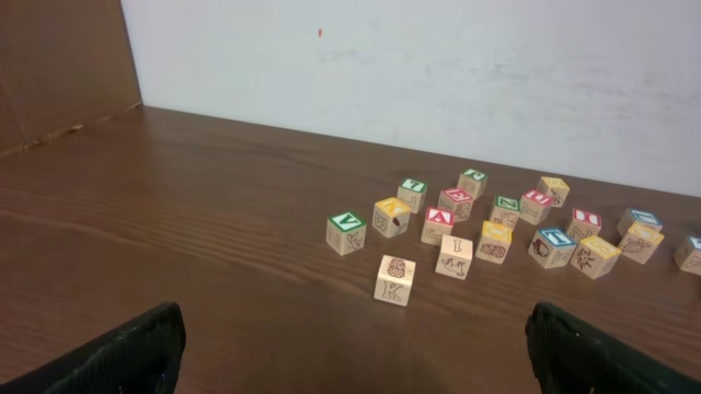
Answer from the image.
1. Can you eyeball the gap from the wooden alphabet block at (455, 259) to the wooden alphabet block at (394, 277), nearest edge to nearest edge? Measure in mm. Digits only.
37
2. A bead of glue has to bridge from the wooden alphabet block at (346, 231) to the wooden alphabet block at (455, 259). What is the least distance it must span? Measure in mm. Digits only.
75
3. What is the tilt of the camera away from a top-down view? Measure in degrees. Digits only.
58
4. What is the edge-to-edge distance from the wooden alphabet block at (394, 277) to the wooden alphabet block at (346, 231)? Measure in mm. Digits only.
47
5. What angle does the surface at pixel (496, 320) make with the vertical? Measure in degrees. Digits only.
90
